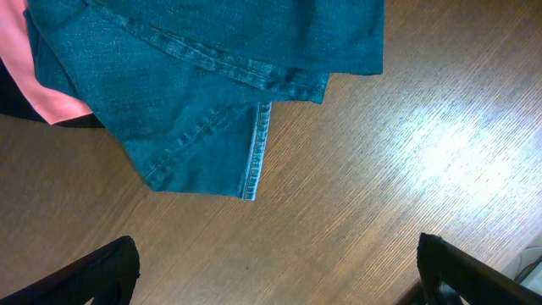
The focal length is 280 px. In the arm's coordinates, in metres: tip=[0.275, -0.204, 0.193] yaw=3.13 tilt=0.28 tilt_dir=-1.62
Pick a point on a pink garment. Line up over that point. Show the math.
Pink garment: at (59, 108)
Going straight down, the gripper lands at: (267, 156)
Offset right in the image: about -0.181 m
Offset up in the image: about 0.050 m
Image right, in the arm's axes = (cos(yaw), sin(yaw)) = (cos(3.13), sin(3.13)) = (-1.000, 0.012)
Image up, in the arm's axes = (-sin(yaw), cos(yaw)) = (-0.012, -1.000)
Move = offset right * image right + offset up * image up = -0.181 * (-1.000, 0.012) + 0.050 * (-0.012, -1.000) = (0.180, -0.052) m
New position = tip + move = (0.275, -0.204) + (0.180, -0.052) = (0.455, -0.256) m
Distance to move = sqrt(0.180^2 + (-0.052)^2) = 0.187 m
Already lined up (within 0.02 m)? 0.187 >= 0.02, so no
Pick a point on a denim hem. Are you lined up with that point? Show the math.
Denim hem: at (255, 164)
Going straight down, the gripper lands at: (267, 156)
Offset right in the image: about -0.013 m
Offset up in the image: about -0.007 m
Image right, in the arm's axes = (cos(yaw), sin(yaw)) = (cos(3.13), sin(3.13)) = (-1.000, 0.012)
Image up, in the arm's axes = (-sin(yaw), cos(yaw)) = (-0.012, -1.000)
Move = offset right * image right + offset up * image up = -0.013 * (-1.000, 0.012) + (-0.007) * (-0.012, -1.000) = (0.013, 0.007) m
New position = tip + move = (0.275, -0.204) + (0.013, 0.007) = (0.288, -0.197) m
Distance to move = sqrt(0.013^2 + 0.007^2) = 0.015 m
Lined up (within 0.02 m)? 0.015 < 0.02, so yes
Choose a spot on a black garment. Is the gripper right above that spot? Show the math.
Black garment: at (15, 107)
Going straight down, the gripper lands at: (267, 156)
Offset right in the image: about -0.220 m
Offset up in the image: about 0.050 m
Image right, in the arm's axes = (cos(yaw), sin(yaw)) = (cos(3.13), sin(3.13)) = (-1.000, 0.012)
Image up, in the arm's axes = (-sin(yaw), cos(yaw)) = (-0.012, -1.000)
Move = offset right * image right + offset up * image up = -0.220 * (-1.000, 0.012) + 0.050 * (-0.012, -1.000) = (0.219, -0.053) m
New position = tip + move = (0.275, -0.204) + (0.219, -0.053) = (0.494, -0.257) m
Distance to move = sqrt(0.219^2 + (-0.053)^2) = 0.225 m
Lined up (within 0.02 m)? 0.225 >= 0.02, so no
